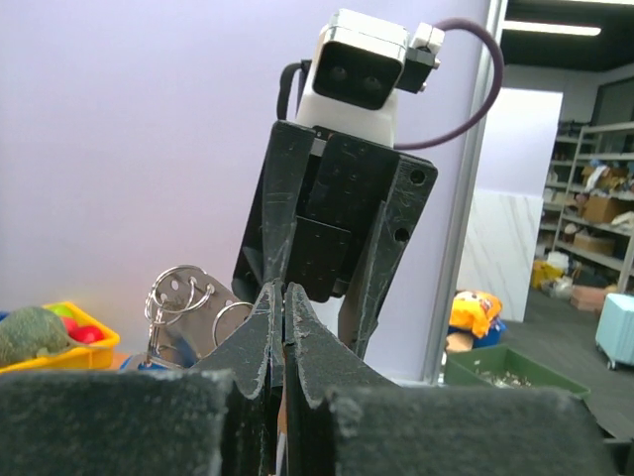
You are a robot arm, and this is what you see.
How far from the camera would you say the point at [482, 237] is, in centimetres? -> About 377.6 cm
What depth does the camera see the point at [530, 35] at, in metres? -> About 5.398 m
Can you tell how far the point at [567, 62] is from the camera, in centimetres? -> About 582.3 cm
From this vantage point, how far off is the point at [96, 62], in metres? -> About 0.848 m
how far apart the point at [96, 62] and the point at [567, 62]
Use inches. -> About 256.1 in
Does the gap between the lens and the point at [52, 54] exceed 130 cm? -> No
